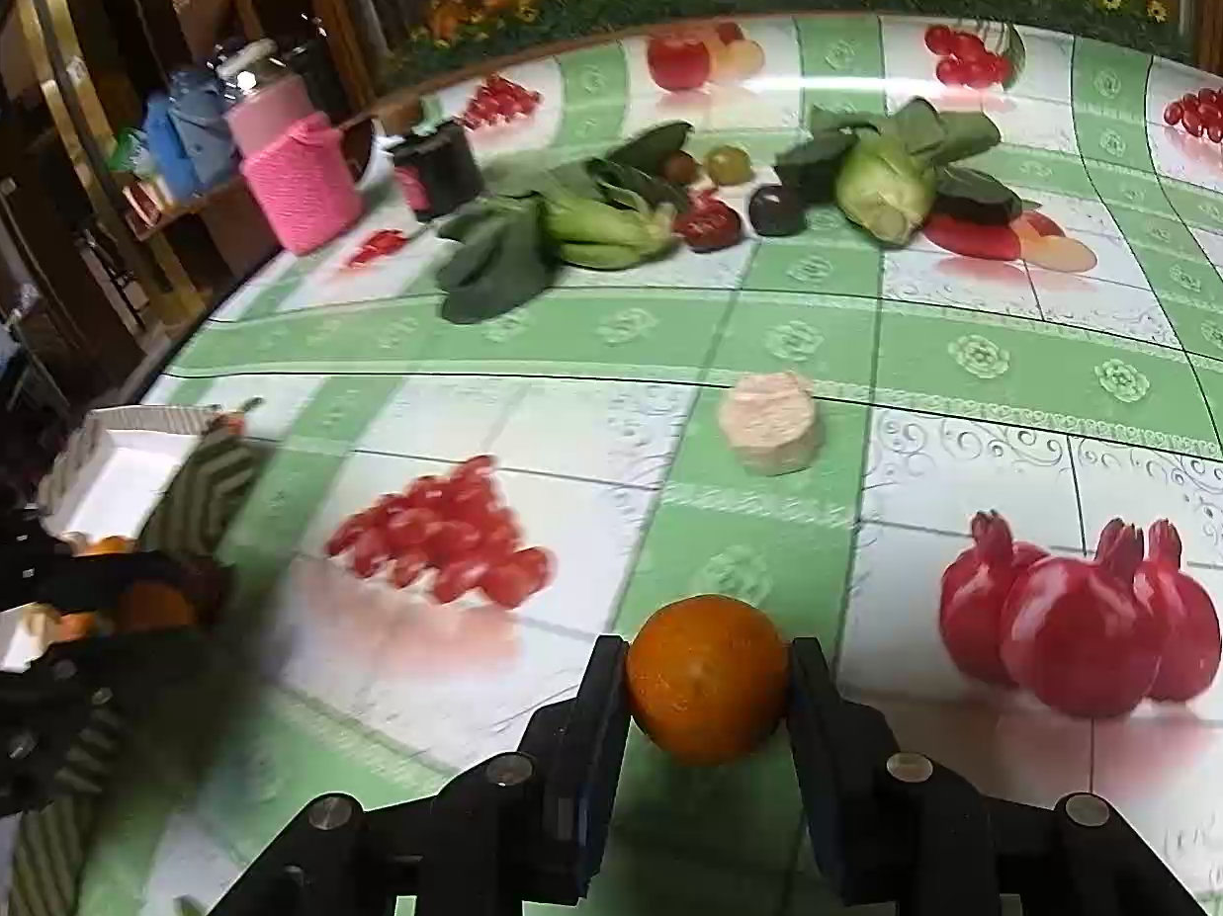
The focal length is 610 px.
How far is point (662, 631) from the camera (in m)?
0.11
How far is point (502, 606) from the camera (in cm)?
16.5
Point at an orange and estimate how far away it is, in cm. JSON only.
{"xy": [706, 663], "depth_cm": 10.4}
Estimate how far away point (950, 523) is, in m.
0.16
